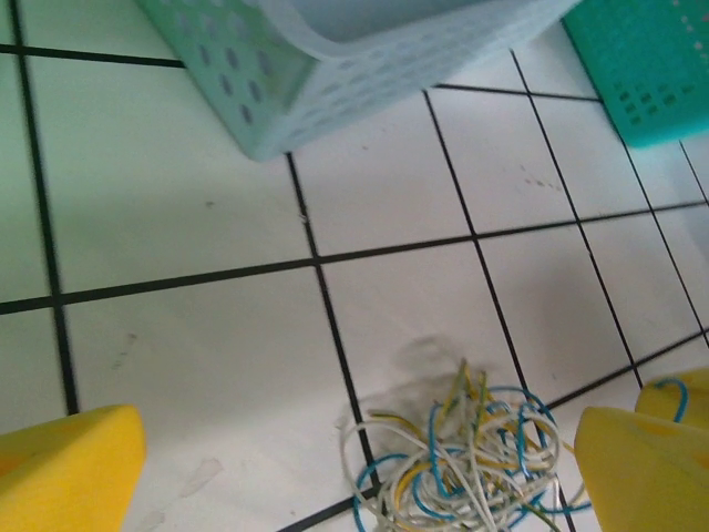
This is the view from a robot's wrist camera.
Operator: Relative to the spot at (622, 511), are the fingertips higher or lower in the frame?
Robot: In the frame, the fingertips appear higher than the spot at (622, 511).
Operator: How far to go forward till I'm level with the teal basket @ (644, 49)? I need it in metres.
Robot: Approx. 0.285 m.
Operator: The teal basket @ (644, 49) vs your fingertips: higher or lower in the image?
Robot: The teal basket @ (644, 49) is higher in the image.
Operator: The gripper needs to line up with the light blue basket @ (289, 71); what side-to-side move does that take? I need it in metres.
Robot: It comes to 0.022 m left.
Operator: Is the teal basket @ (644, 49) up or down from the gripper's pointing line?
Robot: Move the gripper up.
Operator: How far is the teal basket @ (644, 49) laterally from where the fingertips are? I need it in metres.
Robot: Close to 0.208 m right.
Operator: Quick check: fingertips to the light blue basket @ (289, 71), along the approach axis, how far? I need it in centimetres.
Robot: About 8.5 cm, forward only.
